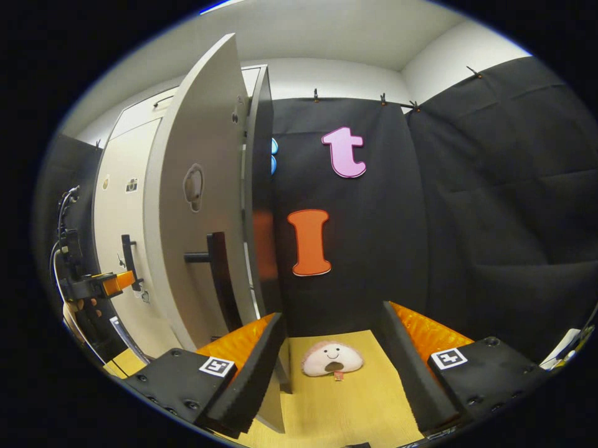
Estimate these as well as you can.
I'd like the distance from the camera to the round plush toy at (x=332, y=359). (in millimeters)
Around 335 millimeters.
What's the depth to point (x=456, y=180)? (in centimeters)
Around 41.0 centimeters.
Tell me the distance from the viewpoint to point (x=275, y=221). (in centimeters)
Around 48.3 centimeters.
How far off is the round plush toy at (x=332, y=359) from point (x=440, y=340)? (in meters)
Around 0.378 meters.
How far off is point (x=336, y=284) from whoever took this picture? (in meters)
Around 0.480 meters.
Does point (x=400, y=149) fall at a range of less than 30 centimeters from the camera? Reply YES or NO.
NO.
